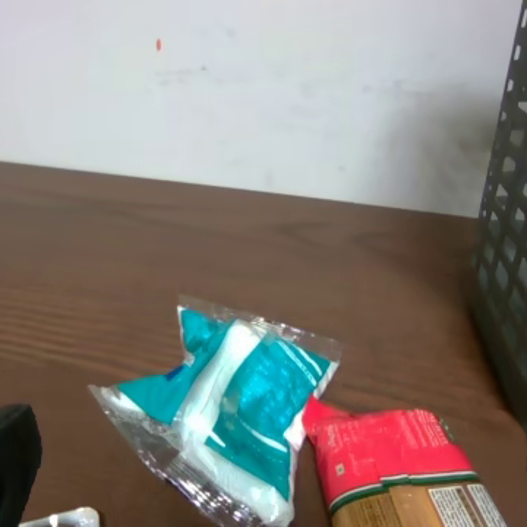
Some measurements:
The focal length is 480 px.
If the gripper's shell got scuffed by the red pack at column 400, row 461, which side, right or left in the camera's view, would the scuff most likely be on?

right

If this shot were printed on clear film and looked at from the back, would the blue-and-white pack at column 230, row 403 appear on the right or left of the red pack at column 400, row 461?

right

